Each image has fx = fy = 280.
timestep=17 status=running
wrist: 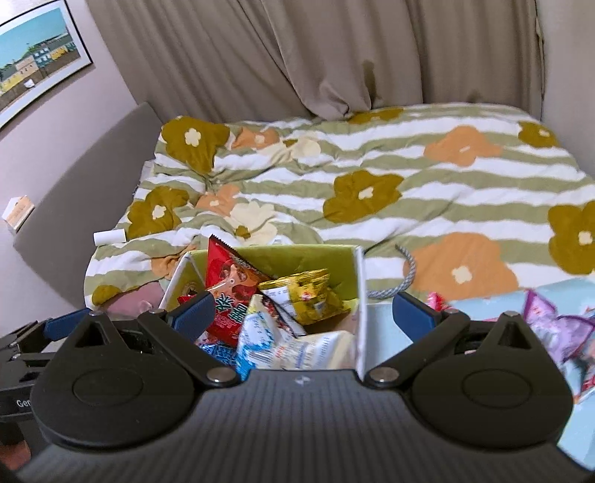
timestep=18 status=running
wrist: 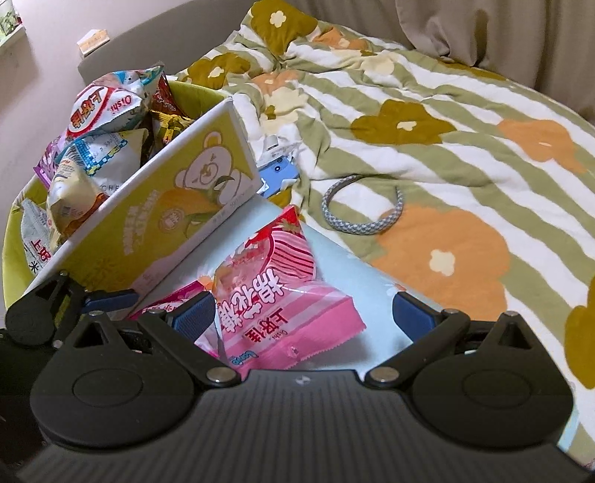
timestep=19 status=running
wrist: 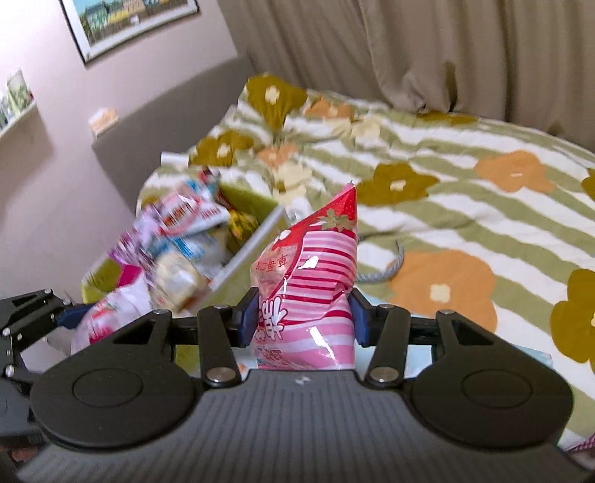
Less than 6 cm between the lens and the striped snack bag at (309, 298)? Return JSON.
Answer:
{"value": false}
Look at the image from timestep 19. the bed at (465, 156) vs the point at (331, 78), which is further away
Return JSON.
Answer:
{"value": "point at (331, 78)"}
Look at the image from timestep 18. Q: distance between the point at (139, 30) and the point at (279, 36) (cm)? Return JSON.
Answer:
{"value_cm": 65.1}
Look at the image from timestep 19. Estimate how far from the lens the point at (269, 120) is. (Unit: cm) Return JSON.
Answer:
{"value_cm": 120.3}
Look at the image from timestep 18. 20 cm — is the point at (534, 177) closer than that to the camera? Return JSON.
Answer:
{"value": false}
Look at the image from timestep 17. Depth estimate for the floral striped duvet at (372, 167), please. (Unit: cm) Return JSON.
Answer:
{"value_cm": 86.6}
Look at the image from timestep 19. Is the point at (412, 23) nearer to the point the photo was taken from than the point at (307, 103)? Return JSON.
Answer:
{"value": true}
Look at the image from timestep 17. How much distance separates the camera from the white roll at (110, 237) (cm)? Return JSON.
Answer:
{"value_cm": 84.6}
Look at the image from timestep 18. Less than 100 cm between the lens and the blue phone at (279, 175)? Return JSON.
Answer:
{"value": true}
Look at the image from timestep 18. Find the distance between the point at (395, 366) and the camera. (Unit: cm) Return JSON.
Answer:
{"value_cm": 6.0}
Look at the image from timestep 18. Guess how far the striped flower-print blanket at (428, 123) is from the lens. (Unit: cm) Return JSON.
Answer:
{"value_cm": 59.3}
